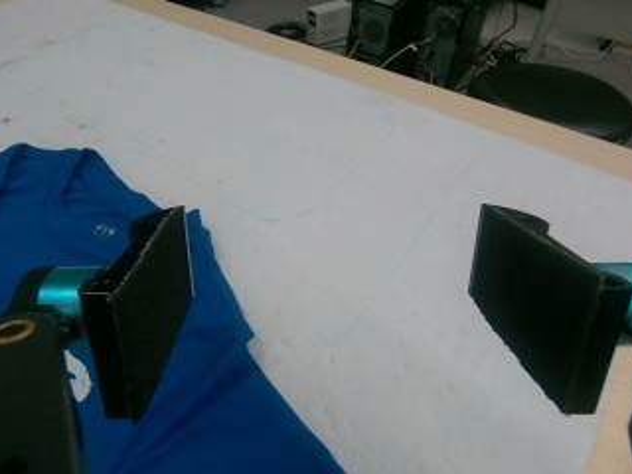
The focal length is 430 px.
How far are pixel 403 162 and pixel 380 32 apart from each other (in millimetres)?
1398

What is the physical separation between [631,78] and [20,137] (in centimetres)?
221.5

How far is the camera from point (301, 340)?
0.766 feet

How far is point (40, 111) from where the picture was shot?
0.39m

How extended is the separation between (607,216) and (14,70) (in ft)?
1.86

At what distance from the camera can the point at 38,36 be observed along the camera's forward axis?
49.6 centimetres

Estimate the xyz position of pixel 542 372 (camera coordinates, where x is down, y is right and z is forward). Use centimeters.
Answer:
(2.7, 4.5, 8.8)

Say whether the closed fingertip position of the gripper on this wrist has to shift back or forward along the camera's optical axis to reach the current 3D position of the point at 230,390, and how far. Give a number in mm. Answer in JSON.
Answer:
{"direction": "forward", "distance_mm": 93}

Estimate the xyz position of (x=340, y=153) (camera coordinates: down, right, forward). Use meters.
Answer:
(-0.068, 0.019, 0.351)

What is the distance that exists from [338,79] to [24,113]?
11.97 inches

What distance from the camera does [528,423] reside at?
0.684 feet

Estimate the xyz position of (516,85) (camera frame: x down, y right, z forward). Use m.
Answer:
(-0.301, 0.397, 0.878)

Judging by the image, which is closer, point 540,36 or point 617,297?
point 617,297

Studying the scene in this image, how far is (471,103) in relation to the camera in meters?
0.41

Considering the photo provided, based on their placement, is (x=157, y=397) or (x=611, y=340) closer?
(x=611, y=340)

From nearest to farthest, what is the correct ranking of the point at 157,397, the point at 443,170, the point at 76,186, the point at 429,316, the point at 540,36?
the point at 157,397, the point at 429,316, the point at 76,186, the point at 443,170, the point at 540,36

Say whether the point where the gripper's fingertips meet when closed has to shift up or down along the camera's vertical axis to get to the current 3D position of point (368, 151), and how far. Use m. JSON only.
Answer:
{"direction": "up", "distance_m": 0.079}

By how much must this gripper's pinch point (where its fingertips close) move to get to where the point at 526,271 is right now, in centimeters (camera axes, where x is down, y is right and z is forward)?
(-0.1, 4.2, -2.1)

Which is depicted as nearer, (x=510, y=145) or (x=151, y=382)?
(x=151, y=382)

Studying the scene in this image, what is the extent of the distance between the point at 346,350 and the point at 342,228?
0.299 ft

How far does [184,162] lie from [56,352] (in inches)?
11.61

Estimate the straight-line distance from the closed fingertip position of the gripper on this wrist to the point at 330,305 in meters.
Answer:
0.14

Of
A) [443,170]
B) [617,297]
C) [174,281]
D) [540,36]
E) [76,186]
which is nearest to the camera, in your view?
[617,297]

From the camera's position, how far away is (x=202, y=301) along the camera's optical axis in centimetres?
23.7

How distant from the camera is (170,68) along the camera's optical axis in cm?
44.8

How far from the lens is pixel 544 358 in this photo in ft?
0.28

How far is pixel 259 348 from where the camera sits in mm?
229
